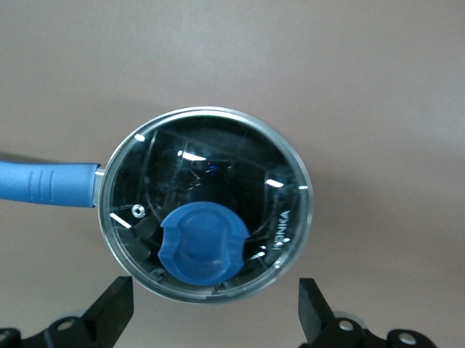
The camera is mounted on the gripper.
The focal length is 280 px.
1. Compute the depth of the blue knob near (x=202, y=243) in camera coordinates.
About 19.3 cm from the camera.
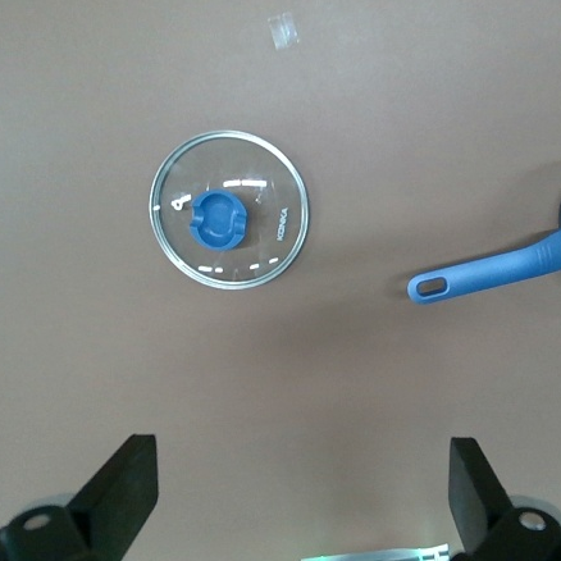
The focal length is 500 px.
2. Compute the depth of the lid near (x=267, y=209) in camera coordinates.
About 53.8 cm from the camera.
